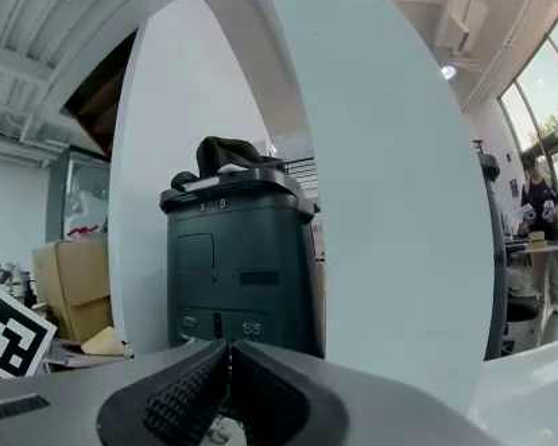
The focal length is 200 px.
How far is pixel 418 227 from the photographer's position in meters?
0.215

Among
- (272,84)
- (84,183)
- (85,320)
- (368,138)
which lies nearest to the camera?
(368,138)

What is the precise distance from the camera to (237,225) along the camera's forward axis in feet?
2.034

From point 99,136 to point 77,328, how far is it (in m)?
2.152

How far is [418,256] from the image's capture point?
21.1 centimetres

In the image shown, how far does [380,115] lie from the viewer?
23.9cm

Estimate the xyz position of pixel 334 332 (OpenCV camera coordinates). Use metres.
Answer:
(0.070, 0.126, 0.224)

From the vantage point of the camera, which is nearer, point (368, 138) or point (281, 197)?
point (368, 138)

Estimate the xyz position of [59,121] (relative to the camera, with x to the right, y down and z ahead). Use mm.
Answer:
(-2208, -1166, 1272)

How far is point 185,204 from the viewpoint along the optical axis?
666mm

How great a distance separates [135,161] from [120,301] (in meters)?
0.616

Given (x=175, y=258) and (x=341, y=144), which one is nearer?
(x=341, y=144)

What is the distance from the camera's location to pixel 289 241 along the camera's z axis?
0.626 m

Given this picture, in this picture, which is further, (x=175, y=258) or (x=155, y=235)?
(x=155, y=235)

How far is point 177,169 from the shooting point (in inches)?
40.14

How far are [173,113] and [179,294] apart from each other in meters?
1.029

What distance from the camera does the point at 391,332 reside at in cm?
20.7

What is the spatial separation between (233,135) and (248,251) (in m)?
1.592

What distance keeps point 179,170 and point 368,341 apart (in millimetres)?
1141

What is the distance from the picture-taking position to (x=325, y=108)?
259 mm

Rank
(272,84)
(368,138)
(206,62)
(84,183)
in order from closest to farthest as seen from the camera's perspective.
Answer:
(368,138), (84,183), (206,62), (272,84)

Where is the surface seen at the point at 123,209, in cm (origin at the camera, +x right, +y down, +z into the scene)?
(-61.7, -6.6, 66.7)

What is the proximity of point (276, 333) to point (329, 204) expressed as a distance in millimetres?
477
